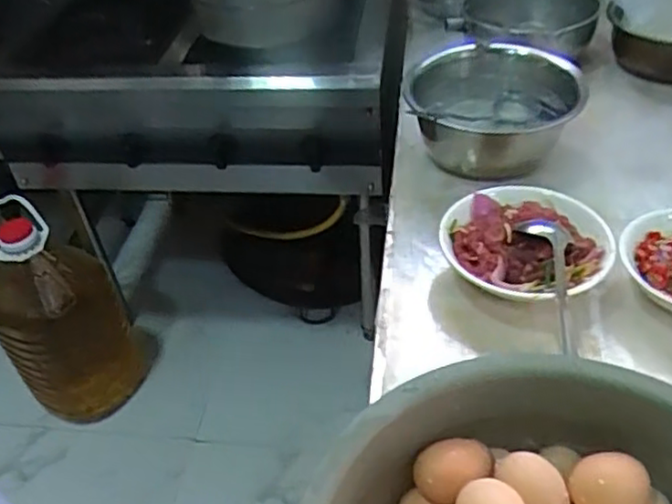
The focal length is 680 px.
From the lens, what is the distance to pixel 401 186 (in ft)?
2.730

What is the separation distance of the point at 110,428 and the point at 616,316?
1.105 meters

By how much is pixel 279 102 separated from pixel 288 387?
2.022 ft

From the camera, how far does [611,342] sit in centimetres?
63.7

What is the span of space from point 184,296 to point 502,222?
107.3 cm

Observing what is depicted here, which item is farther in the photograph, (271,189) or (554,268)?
(271,189)

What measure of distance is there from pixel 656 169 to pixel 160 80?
82.8cm

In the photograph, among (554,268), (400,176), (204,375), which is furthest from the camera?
(204,375)

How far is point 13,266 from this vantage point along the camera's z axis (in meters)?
1.252

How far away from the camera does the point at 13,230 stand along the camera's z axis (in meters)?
1.285

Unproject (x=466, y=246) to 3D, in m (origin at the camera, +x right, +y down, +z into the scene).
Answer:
(0.127, -0.006, 0.668)

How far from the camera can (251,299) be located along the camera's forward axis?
1.569 meters

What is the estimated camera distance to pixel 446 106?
87.4cm

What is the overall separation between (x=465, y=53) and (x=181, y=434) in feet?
3.042

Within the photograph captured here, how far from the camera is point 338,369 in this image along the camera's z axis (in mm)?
1437

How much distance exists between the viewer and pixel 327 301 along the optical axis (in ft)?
4.865

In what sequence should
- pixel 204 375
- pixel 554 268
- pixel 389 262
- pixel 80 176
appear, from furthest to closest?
pixel 204 375, pixel 80 176, pixel 389 262, pixel 554 268

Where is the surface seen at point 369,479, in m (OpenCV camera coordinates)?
(0.022, 0.151, 0.449)

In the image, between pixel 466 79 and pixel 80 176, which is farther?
pixel 80 176

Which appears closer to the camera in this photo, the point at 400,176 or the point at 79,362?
the point at 400,176

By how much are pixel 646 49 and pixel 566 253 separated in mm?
566

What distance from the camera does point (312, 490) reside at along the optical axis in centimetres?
40.2

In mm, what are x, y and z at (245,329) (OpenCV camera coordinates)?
(-209, 178, 1553)
